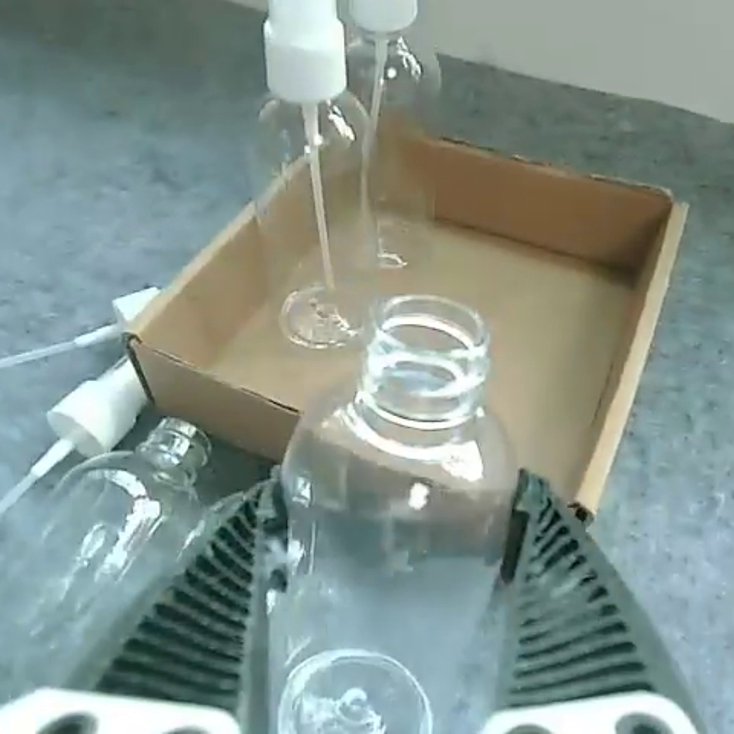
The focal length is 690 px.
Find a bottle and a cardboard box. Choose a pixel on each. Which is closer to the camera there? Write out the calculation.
Bottle: pixel (399, 470), depth ≈ 11.2 cm
Cardboard box: pixel (560, 253), depth ≈ 31.1 cm
Compare the depths: 11.2 < 31.1
Closer to the camera: bottle
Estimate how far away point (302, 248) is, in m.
0.243
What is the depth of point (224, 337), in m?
0.263
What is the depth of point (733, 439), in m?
0.250
